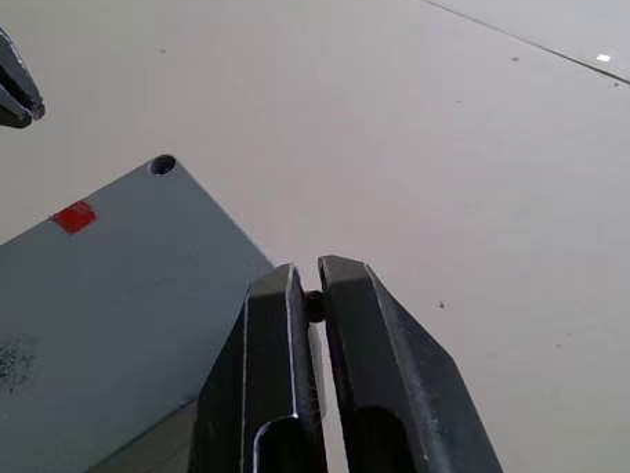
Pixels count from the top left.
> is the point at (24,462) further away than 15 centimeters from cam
no
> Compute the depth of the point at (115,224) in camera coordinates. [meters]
0.139 meters
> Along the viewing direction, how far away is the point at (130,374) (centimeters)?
11.3 centimeters
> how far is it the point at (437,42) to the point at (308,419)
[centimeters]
24.6 centimeters
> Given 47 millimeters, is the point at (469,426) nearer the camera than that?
no
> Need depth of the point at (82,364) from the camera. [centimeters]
11.7 centimeters
